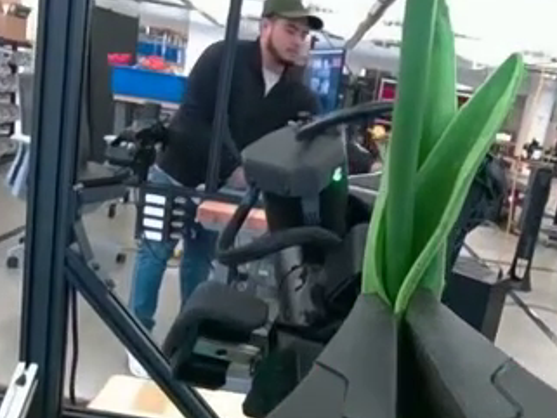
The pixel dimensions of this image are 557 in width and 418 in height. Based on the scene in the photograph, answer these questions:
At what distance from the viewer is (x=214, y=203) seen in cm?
200.8

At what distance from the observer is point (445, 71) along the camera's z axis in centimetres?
10.3

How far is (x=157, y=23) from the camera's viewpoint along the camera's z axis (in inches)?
195.87

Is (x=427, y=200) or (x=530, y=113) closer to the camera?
(x=427, y=200)

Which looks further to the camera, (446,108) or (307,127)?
(307,127)

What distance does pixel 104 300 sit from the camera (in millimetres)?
580

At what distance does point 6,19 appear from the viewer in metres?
4.993

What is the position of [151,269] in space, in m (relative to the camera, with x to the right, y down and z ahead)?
(-0.460, 0.224, 2.112)

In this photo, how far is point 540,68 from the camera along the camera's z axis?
4.975 meters

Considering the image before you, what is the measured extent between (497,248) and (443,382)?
502.6 cm

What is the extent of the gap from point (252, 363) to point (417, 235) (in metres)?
0.218

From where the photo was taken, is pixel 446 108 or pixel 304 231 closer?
pixel 446 108

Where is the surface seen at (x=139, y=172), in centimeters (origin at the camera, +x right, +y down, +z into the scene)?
(-47.7, -12.6, 201.2)

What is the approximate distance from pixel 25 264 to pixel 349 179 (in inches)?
14.26

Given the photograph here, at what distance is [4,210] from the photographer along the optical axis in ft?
14.576

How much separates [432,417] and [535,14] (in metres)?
5.457

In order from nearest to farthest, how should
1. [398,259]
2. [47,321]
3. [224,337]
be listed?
[398,259], [224,337], [47,321]

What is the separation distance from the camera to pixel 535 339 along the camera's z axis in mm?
3274

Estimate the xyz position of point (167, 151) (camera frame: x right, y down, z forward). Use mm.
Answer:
(-406, -211, 2139)

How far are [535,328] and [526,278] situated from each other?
0.904 m

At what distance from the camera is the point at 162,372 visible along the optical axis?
584 millimetres

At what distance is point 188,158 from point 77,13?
1.580 m

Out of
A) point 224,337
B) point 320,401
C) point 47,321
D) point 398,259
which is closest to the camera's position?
point 320,401
